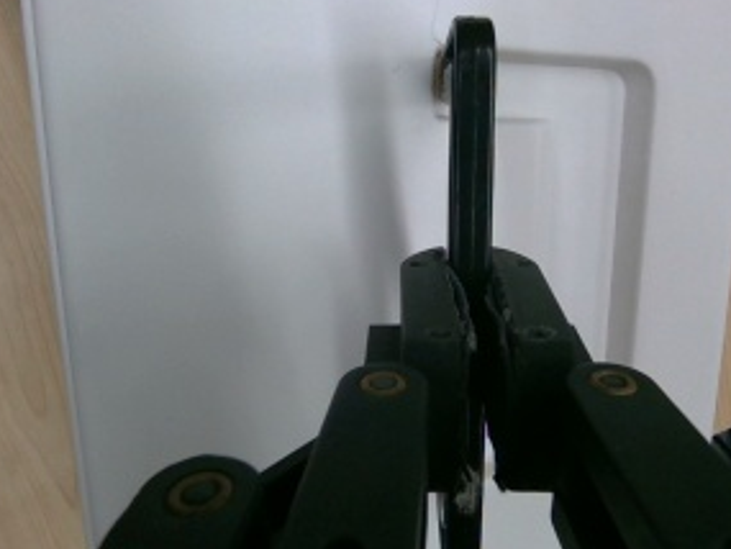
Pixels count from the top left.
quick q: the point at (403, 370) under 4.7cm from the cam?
No.
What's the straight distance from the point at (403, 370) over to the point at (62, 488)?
28.1cm.
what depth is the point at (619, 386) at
7.0cm.
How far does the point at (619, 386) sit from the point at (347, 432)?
3.5cm.
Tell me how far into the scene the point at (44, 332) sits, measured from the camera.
28.1cm.
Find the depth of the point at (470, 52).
8.9cm.
